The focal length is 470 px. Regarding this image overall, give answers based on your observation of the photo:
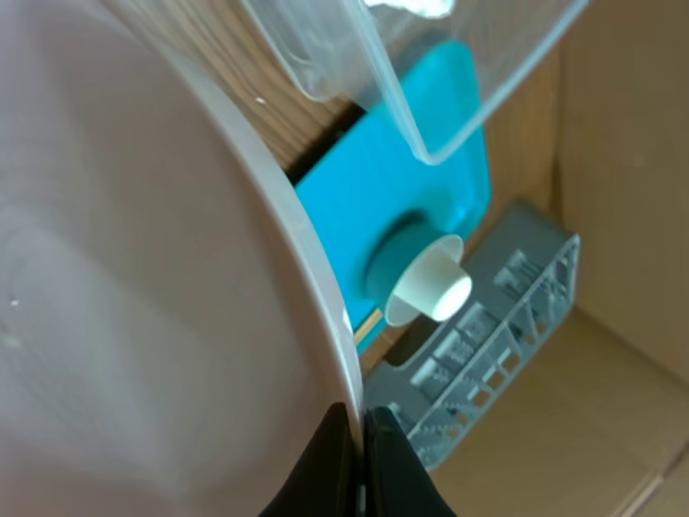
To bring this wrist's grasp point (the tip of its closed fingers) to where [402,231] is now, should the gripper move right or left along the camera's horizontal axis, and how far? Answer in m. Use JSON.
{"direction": "right", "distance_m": 0.058}

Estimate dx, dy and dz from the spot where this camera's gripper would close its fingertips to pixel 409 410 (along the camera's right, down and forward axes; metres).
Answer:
(0.092, 0.186, 0.578)

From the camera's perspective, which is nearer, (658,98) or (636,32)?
(636,32)

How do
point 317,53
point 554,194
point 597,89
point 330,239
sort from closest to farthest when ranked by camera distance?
point 317,53, point 330,239, point 597,89, point 554,194

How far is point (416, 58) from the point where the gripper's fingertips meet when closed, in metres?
0.31

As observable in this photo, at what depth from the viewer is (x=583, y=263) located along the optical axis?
931mm

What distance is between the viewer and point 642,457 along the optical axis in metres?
0.98

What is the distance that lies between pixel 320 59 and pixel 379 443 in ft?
0.86

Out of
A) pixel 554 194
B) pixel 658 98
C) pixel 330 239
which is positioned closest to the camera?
pixel 330 239

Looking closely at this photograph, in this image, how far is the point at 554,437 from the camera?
1.06 m

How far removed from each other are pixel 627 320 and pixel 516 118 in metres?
0.67

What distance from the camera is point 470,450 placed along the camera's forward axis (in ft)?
3.68

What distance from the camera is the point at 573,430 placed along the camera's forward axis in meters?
1.05

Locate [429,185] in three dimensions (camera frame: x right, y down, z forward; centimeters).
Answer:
(8.9, -7.6, 48.4)

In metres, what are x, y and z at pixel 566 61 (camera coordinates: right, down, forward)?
(0.260, -0.231, 0.535)

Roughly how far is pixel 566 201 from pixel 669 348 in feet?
1.37

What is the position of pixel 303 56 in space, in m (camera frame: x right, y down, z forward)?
(-0.024, -0.121, 0.280)

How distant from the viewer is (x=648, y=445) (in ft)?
3.22

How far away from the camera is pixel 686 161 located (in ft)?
1.69

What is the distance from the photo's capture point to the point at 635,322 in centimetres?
95.6

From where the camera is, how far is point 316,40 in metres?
0.28

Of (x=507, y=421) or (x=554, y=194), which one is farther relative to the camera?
(x=507, y=421)

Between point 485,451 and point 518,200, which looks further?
point 485,451

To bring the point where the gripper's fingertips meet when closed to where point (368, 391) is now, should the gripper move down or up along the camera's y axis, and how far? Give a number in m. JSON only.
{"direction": "down", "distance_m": 0.164}

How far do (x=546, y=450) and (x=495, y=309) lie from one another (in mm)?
599

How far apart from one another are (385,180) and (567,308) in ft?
2.57

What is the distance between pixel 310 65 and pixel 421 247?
0.742ft
